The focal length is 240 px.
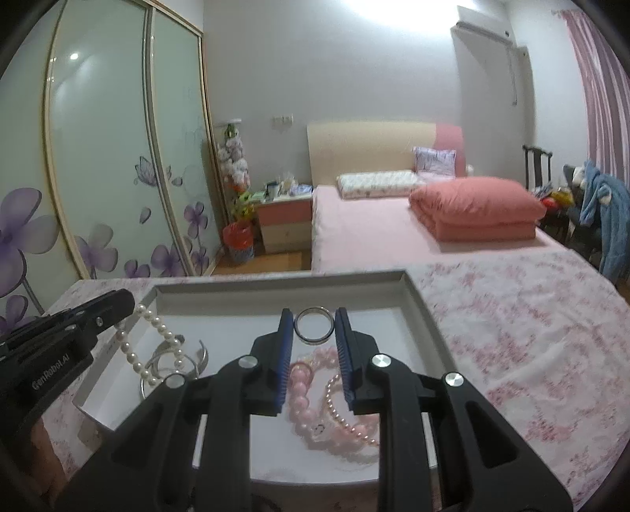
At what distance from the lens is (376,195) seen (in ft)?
5.442

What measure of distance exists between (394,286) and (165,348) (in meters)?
0.266

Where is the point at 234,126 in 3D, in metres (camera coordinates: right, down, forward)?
(-0.683, -1.116, 1.770)

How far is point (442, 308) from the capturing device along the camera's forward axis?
24.1 cm

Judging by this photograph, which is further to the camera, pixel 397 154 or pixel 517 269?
pixel 397 154

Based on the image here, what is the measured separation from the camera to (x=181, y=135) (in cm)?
144.5

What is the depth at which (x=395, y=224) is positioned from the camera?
1237mm

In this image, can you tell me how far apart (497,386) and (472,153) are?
100.71 inches

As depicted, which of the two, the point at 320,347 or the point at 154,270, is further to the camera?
the point at 154,270

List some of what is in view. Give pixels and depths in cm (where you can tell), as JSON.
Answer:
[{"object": "shallow white tray", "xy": [414, 310], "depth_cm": 22.6}, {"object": "silver bangle", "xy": [165, 364]}, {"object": "silver ring", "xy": [314, 330]}, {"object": "floral-clothed table", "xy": [523, 335]}]

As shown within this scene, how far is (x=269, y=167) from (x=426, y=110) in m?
1.570

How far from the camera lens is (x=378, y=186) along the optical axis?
1.644 metres

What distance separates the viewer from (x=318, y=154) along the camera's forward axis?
1955 millimetres

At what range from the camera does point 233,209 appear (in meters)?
2.072

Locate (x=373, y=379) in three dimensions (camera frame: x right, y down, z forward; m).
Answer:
(0.020, 0.041, 0.073)

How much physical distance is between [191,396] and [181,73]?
7.146 feet

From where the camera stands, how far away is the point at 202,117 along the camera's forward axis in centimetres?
173.6

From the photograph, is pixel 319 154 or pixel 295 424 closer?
pixel 295 424
